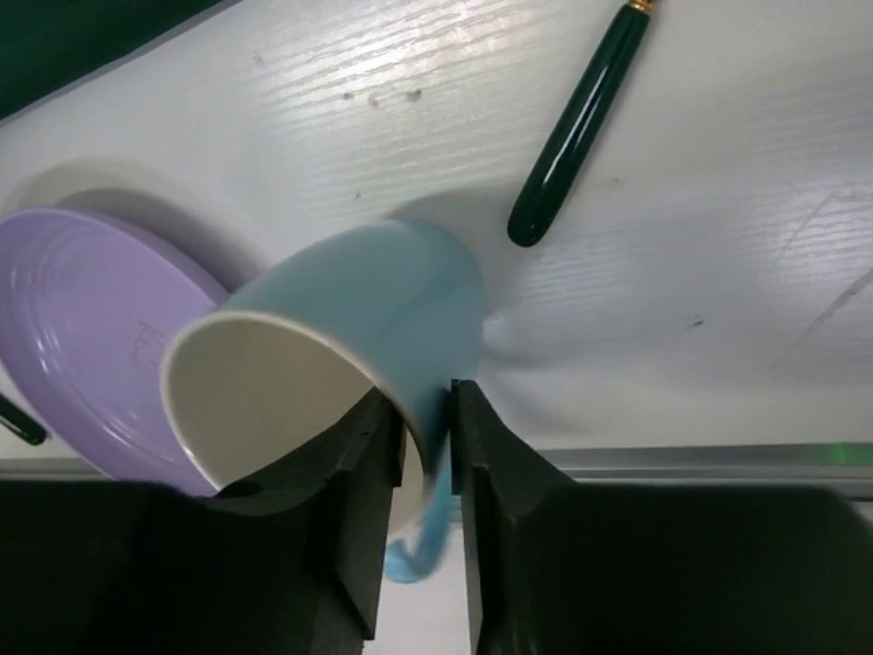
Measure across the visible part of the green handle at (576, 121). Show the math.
Actual size ≈ 1.2 cm
Edge pixels: (563, 114), (596, 132)
Size in the image = sqrt((596 - 563)^2 + (132 - 114)^2) = 38 px
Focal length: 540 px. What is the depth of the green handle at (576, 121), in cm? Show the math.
Depth = focal length * actual size / size in the image = 540 * 1.2 / 38 = 17.1 cm
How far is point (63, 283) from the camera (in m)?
0.292
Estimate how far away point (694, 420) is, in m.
0.219
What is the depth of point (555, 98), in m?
0.175
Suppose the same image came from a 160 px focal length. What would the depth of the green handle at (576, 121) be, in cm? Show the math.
Depth = focal length * actual size / size in the image = 160 * 1.2 / 38 = 5.1 cm
